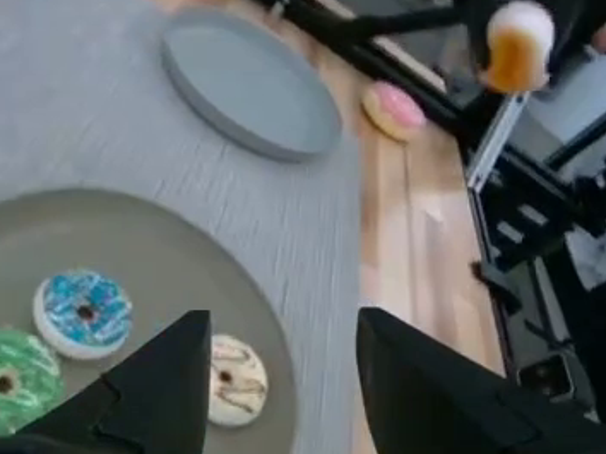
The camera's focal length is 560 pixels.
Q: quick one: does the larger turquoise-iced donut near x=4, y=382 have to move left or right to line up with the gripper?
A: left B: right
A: B
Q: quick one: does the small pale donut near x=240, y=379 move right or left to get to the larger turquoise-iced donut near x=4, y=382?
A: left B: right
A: A
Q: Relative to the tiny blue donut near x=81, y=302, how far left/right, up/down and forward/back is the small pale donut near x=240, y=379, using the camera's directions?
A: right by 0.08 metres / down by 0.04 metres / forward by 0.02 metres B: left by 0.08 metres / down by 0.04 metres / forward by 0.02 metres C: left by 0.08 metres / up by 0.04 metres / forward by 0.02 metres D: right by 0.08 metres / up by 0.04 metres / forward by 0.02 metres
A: A
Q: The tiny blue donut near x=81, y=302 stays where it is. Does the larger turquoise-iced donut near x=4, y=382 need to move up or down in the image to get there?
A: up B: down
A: A
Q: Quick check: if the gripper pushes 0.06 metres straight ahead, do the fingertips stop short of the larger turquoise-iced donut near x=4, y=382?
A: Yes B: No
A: A
